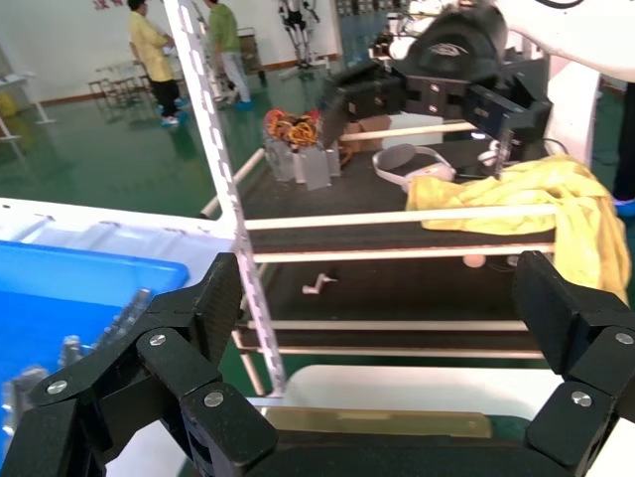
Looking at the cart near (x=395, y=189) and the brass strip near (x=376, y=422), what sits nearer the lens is the brass strip.
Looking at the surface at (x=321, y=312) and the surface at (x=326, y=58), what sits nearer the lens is the surface at (x=321, y=312).
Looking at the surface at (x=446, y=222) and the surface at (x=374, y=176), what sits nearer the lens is the surface at (x=446, y=222).
